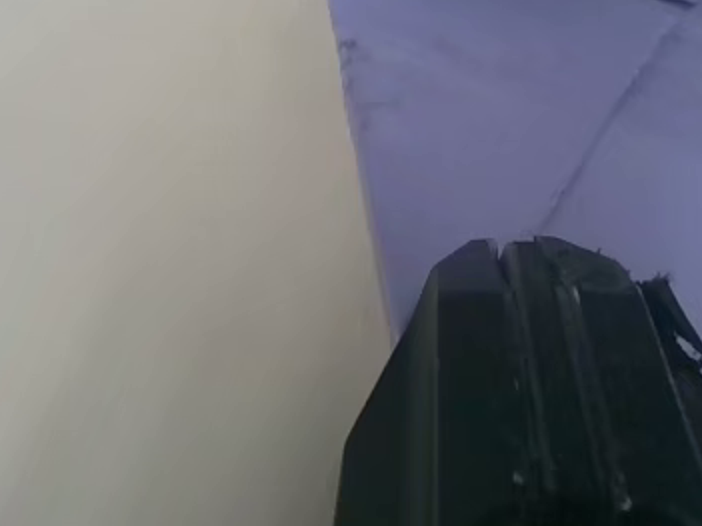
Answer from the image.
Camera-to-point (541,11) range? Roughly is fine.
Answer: 11 cm
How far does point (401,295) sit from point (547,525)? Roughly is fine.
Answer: 5 cm
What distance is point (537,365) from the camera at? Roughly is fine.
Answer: 6 cm
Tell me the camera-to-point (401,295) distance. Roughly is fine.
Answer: 10 cm
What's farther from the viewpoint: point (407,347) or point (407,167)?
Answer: point (407,167)
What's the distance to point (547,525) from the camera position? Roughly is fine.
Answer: 6 cm
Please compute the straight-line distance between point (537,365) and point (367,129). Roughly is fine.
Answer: 5 cm
